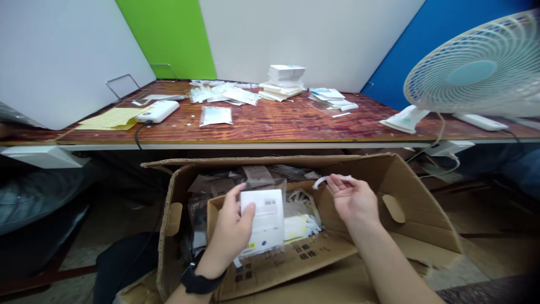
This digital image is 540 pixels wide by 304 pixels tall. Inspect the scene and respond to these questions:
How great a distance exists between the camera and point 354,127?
463 mm

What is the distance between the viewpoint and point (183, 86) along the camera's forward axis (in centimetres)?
64.4

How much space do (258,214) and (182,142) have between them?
0.297 metres

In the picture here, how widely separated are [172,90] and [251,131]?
527mm

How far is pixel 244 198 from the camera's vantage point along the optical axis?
24.8cm

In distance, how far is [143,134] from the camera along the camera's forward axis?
364 millimetres

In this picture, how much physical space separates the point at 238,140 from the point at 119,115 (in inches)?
14.27

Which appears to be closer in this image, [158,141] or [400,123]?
[158,141]

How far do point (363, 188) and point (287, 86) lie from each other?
1.948 feet

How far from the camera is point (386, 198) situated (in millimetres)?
379

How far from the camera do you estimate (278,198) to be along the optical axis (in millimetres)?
273

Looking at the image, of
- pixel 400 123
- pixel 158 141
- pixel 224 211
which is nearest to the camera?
pixel 224 211

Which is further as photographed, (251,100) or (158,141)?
(251,100)

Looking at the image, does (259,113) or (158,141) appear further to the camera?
(259,113)

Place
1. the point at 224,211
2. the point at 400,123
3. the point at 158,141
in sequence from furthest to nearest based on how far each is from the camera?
the point at 400,123 → the point at 158,141 → the point at 224,211

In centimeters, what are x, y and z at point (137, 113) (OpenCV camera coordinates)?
(-36.9, -14.8, 38.4)

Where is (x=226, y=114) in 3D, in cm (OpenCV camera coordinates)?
(-13.1, -17.5, 46.4)

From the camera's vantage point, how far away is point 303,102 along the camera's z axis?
1.982ft

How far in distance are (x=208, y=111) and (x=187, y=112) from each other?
0.258 feet

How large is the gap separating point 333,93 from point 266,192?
66.2 cm

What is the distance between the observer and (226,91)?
1.800 ft

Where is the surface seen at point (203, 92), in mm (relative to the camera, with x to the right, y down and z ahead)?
(-257, -334, 560)

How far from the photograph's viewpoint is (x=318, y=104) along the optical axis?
0.599 m
